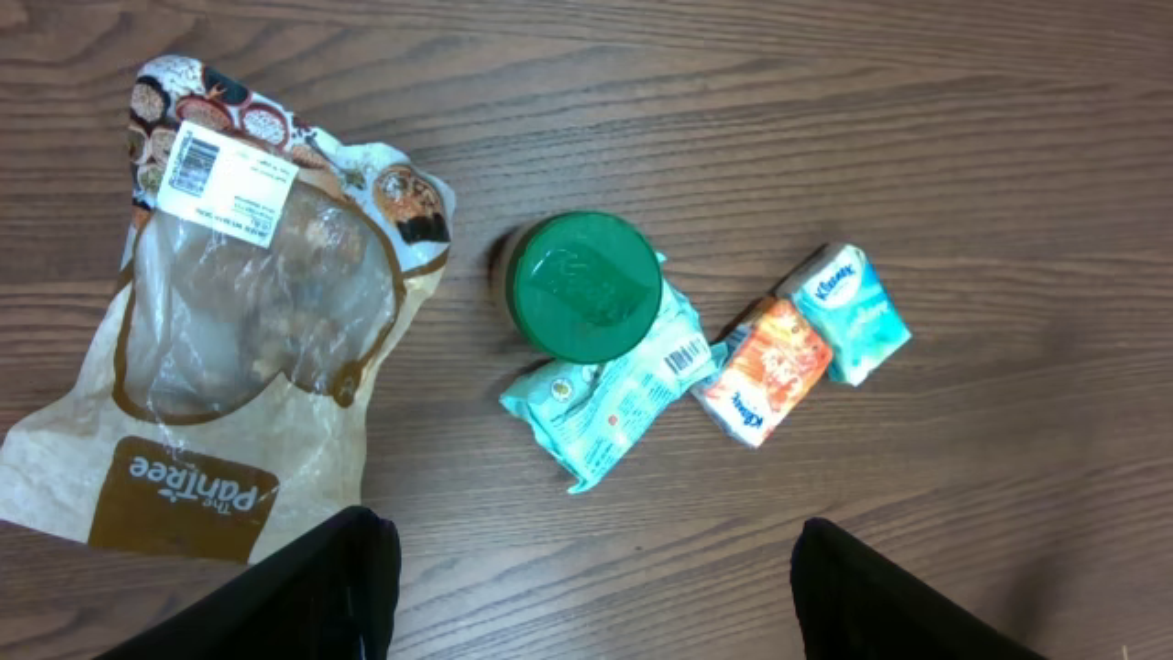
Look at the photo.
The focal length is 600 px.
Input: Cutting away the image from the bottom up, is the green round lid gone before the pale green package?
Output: no
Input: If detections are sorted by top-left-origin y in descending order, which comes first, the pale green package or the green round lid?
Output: the pale green package
